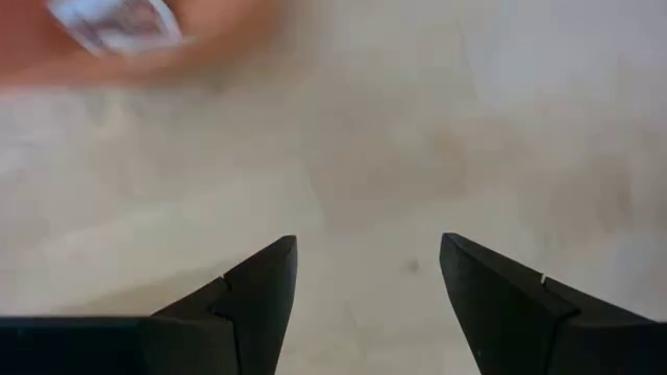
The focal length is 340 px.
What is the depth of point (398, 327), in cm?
21.3
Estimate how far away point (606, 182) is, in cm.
18.6
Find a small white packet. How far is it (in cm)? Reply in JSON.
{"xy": [117, 26], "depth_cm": 18.2}
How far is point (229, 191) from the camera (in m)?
0.201
